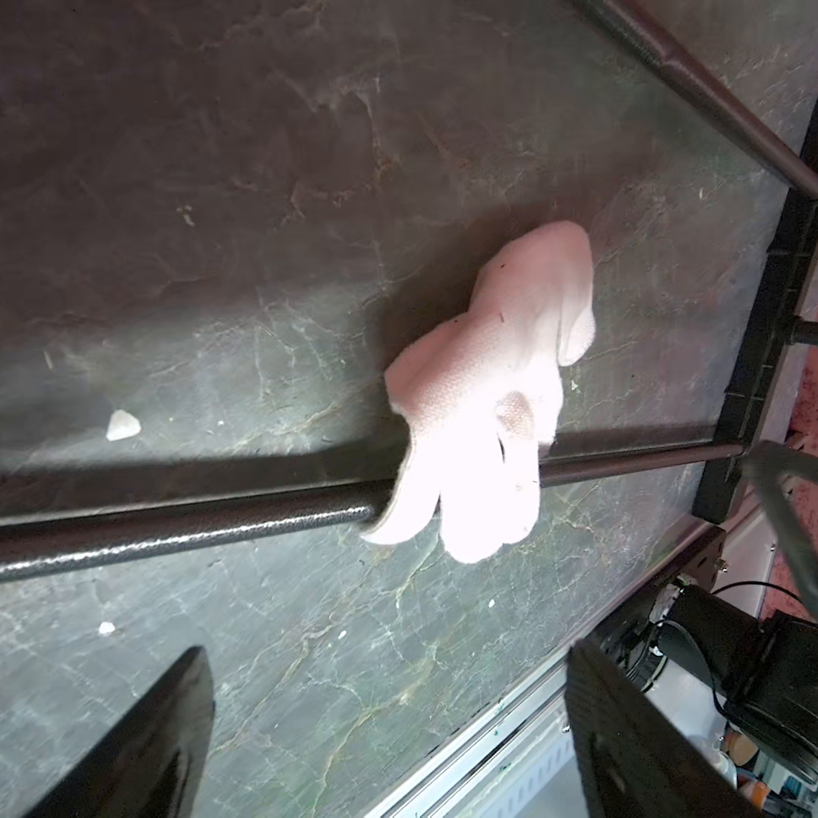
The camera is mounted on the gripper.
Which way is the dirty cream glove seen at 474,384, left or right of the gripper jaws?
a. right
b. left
a. right
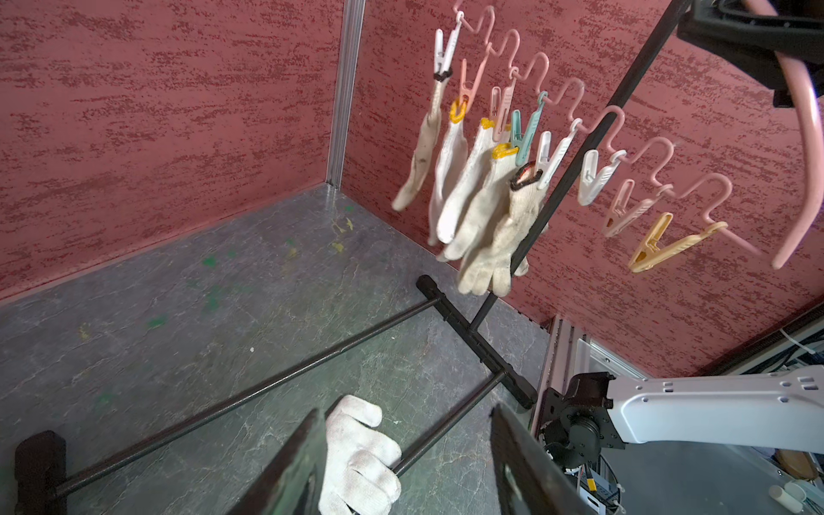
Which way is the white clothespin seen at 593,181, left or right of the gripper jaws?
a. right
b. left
a. right
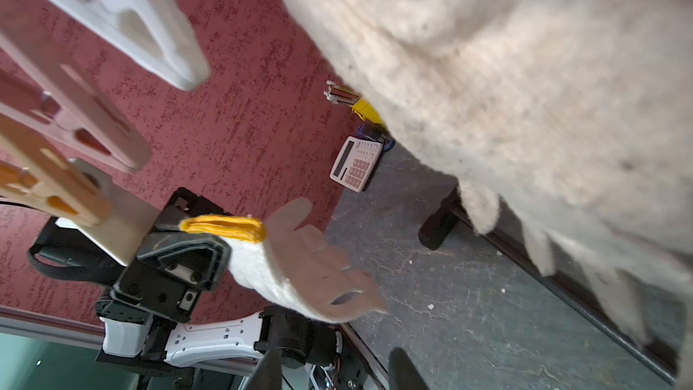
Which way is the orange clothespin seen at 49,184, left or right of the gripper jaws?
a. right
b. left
b. left
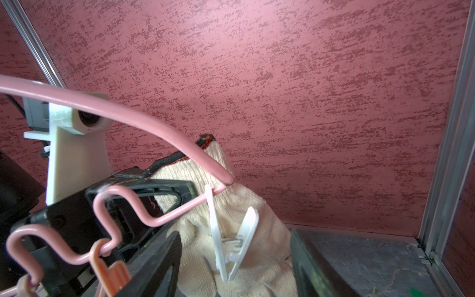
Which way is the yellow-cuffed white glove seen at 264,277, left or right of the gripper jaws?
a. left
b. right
b. right
